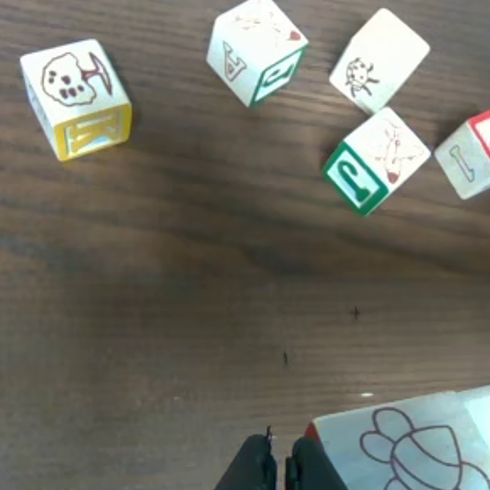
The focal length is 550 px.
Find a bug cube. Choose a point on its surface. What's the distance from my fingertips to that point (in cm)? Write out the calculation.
Where the fingertips would meet: pixel (280, 466), depth ≈ 9.5 cm
Bug cube: pixel (387, 49), depth ≈ 24.8 cm
Forward = object depth - fingertip depth = 24.8 - 9.5 = 15.3 cm
Right of the fingertips ≈ 4.7 cm
Down from the fingertips ≈ -13.5 cm
Straight-line distance = √(forward² + right² + down²) = √(15.3² + 4.7² + (-13.5)²) = 20.9 cm
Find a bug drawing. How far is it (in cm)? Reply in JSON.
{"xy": [440, 480], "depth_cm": 9.2}
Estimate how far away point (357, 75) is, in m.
0.26
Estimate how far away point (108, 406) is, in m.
0.20
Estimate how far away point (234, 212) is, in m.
0.24
